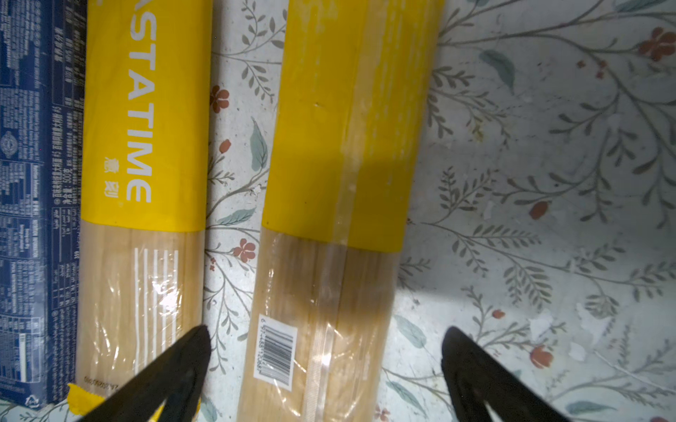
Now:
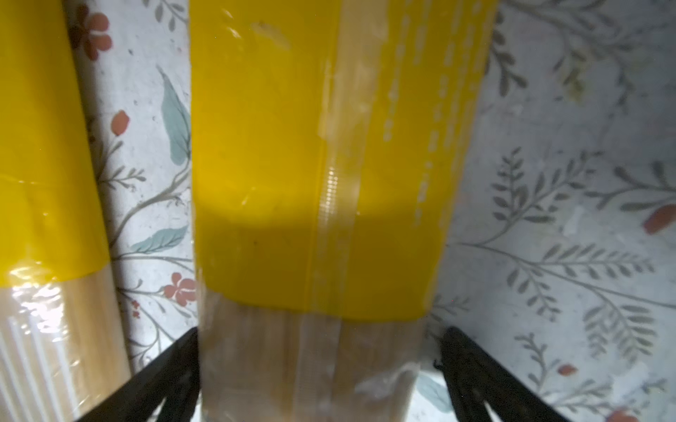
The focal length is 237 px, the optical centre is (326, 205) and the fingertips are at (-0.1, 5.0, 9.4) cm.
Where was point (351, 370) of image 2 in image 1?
[352, 281]
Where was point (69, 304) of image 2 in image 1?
[185, 248]
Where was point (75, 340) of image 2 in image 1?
[183, 273]
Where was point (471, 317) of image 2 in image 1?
[432, 273]
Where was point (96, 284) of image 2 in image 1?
[198, 239]
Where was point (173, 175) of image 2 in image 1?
[251, 177]
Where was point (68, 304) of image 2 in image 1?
[184, 248]
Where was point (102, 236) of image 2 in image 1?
[204, 211]
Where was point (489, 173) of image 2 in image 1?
[436, 180]
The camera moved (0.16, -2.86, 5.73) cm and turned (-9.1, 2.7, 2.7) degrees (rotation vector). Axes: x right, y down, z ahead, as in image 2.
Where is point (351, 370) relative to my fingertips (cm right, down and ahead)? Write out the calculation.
In image 1: (352, 281)
Lens distortion: small
With the camera's turn undone = (352, 281) rotated by (9.1, -2.7, -2.7) degrees = (343, 240)
Shift in y = 240 − 370 = -130 px
Pixels from centre = 240 − 205 = 35 px
Depth = (focal length × move down − pixels from centre × move ahead) ÷ shift = (237 × (-2.86) − 35 × 5.73) ÷ (-130) = (-677.82 − 200.55) ÷ (-130) = -878.37 ÷ (-130) = 6.8 cm
Right of the camera ≈ 0.7 cm
Down from the camera ≈ 4.4 cm
From the fingertips = (right, down, depth) − fingertips = (0.7, 4.4, 6.8) − (-0.1, 5.0, 9.4) = (0.8, -0.6, -2.6) cm
Is that point where the fingertips would close? maybe
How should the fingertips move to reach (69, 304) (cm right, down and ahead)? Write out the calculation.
In image 1: (185, 248)
Lens distortion: small
With the camera's turn undone = (185, 248) rotated by (9.1, -2.7, -2.7) degrees = (174, 217)
Shift in x = 174 − 69 = 105 px
Pixels from centre = 174 − 326 = -152 px
Depth = (focal length × move right − pixels from centre × move ahead) ÷ shift = (237 × 0.16 − (-152) × 5.73) ÷ 105 = (37.92 − (-870.96)) ÷ 105 = 908.88 ÷ 105 = 8.7 cm
Right of the camera ≈ -9.4 cm
Down from the camera ≈ 3.4 cm
From the fingertips = (right, down, depth) − fingertips = (-9.4, 3.4, 8.7) − (-0.1, 5.0, 9.4) = (-9.3, -1.6, -0.7) cm
Is that point where the fingertips would close? no
